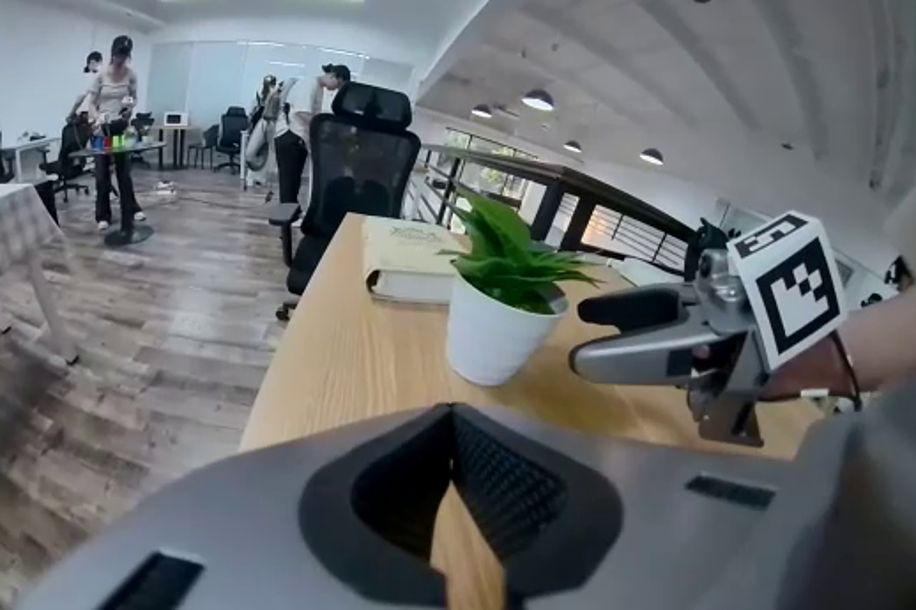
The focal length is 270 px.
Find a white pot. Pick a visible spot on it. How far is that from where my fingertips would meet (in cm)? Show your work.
Where the fingertips would meet: pixel (462, 395), depth ≈ 11.0 cm
White pot: pixel (492, 338), depth ≈ 20.9 cm
Forward = object depth - fingertip depth = 20.9 - 11.0 = 9.9 cm
Right of the fingertips ≈ 3.1 cm
Down from the fingertips ≈ -0.1 cm
Total distance = √(forward² + right² + down²) = √(9.9² + 3.1² + (-0.1)²) = 10.4 cm
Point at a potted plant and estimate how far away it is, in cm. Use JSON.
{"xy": [520, 278], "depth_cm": 20.8}
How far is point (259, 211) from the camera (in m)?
2.543
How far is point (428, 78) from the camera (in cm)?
379.9
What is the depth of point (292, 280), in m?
0.858
